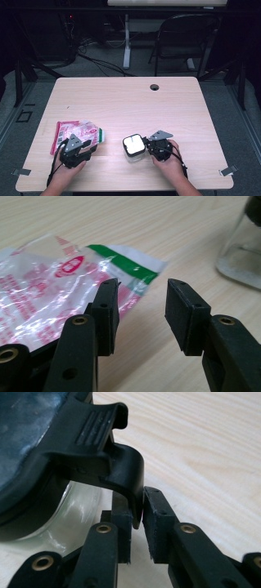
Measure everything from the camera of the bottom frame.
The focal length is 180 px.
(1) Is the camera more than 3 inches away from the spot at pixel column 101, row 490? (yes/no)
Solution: yes
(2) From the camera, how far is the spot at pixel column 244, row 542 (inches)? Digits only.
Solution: 5.2
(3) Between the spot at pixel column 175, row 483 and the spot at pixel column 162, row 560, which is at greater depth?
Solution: spot at pixel column 175, row 483
